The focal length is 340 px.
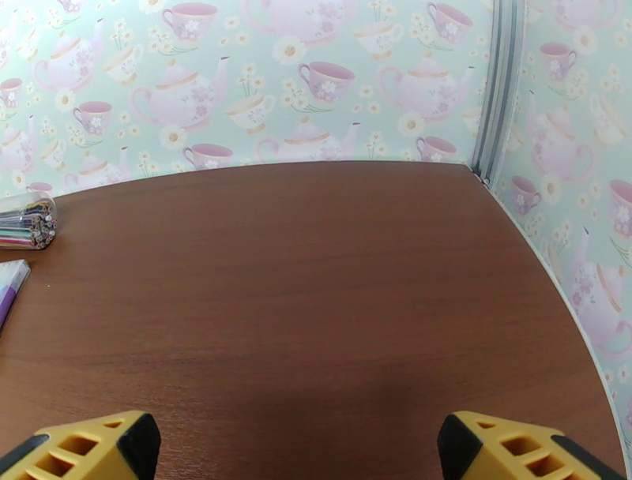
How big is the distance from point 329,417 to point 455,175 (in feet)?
1.108

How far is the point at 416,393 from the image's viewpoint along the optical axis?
18.6 cm

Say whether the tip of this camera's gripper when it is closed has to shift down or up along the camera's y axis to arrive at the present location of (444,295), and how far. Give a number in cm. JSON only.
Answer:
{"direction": "up", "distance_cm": 2.4}

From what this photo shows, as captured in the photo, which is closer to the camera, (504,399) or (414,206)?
(504,399)

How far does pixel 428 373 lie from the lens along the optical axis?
19.6cm

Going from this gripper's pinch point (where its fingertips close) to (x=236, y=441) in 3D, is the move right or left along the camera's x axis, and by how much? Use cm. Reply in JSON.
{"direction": "left", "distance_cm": 4.3}

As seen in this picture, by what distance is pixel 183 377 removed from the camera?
0.633 feet

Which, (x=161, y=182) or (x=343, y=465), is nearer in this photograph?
(x=343, y=465)

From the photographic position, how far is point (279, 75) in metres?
0.355

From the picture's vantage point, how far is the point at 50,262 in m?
0.269

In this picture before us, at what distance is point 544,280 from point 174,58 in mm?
474

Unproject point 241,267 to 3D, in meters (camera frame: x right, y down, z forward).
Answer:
(-0.055, 0.003, 0.265)

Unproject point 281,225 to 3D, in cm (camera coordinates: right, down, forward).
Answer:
(-2.5, -3.4, 30.4)

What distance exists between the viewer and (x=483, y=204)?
33.8 cm

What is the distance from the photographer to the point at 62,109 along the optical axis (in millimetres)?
324

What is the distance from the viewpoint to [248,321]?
227 millimetres

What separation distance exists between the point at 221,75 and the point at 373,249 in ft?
0.912

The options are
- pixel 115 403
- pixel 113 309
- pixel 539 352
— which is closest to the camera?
pixel 115 403

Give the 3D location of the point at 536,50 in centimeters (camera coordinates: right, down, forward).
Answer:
(29.2, -27.4, 27.1)

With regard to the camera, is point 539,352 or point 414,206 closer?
point 539,352

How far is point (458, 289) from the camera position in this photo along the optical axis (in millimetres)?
247

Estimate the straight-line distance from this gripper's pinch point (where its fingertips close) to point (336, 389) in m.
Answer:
0.105

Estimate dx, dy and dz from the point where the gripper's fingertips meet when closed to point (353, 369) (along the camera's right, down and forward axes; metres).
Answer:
(0.025, 0.017, 0.109)

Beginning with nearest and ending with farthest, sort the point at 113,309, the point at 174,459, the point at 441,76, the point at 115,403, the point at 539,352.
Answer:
1. the point at 174,459
2. the point at 115,403
3. the point at 539,352
4. the point at 113,309
5. the point at 441,76

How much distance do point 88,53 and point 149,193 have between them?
0.227 meters

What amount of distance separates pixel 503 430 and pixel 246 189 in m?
0.330

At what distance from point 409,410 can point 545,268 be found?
0.689 ft
